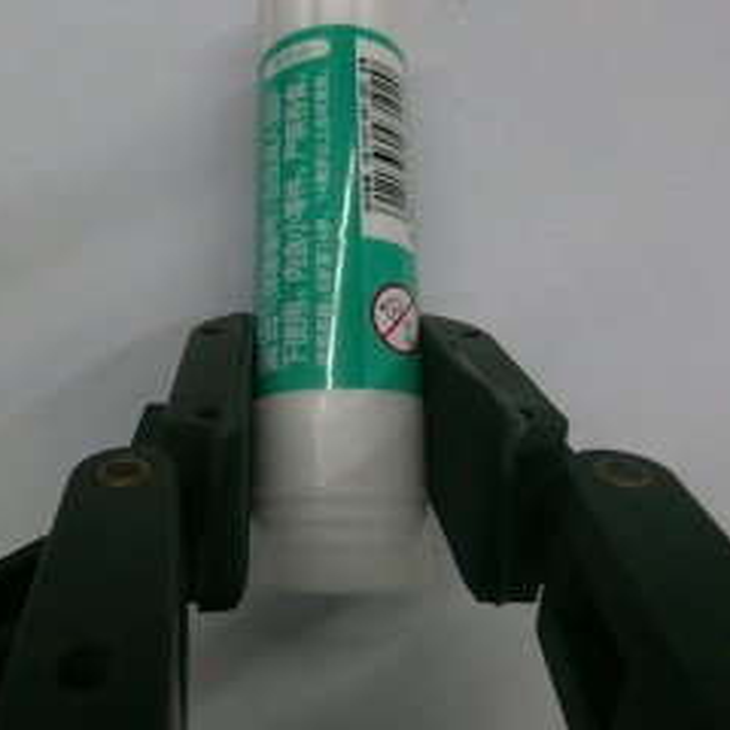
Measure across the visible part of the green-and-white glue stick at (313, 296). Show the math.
Physical size ≈ 2.1 cm
Endpoints: (255, 298), (416, 294)
Size in the image = √((416 - 255)² + (298 - 294)²) = 161 px
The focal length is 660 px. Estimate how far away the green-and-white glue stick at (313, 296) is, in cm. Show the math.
Distance = focal length · physical size / size in the image = 660 · 2.1 / 161 = 8.6 cm
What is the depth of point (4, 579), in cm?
6.5
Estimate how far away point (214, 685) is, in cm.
10.6
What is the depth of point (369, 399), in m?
0.080
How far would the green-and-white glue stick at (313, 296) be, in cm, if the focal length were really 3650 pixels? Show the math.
Distance = focal length · physical size / size in the image = 3650 · 2.1 / 161 = 47.6 cm
